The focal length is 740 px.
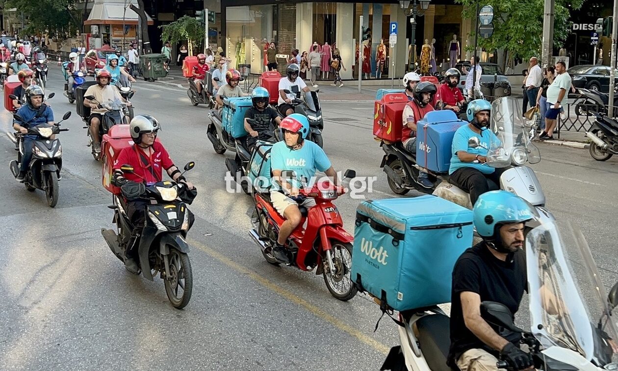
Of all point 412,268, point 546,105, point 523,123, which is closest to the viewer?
point 412,268

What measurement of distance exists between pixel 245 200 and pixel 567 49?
37.7 m

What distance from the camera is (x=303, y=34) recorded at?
35562 mm

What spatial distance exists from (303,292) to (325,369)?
1619 millimetres

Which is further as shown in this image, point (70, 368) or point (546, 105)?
point (546, 105)

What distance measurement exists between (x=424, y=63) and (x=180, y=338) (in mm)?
30533

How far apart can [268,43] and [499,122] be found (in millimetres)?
30105

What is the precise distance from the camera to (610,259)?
7578mm

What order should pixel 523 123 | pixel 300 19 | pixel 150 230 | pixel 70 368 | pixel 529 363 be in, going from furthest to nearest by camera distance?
pixel 300 19
pixel 523 123
pixel 150 230
pixel 70 368
pixel 529 363

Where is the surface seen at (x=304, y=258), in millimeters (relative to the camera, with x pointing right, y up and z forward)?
(-42, -655, 6660)

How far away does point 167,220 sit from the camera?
243 inches

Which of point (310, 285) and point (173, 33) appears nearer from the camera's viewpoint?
point (310, 285)

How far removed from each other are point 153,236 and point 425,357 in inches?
124

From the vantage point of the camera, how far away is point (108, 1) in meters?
51.5

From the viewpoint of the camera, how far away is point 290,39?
121 ft

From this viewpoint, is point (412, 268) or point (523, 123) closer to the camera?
point (412, 268)

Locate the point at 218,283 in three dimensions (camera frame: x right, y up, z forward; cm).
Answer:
(-85, -92, 695)

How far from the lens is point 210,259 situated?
25.4 feet

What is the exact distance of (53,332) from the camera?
19.0ft

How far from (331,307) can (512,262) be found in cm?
272

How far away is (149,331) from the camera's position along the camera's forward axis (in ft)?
19.0

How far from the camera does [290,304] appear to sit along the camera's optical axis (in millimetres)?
6359

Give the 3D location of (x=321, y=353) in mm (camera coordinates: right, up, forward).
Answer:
(91, -1214, 5367)
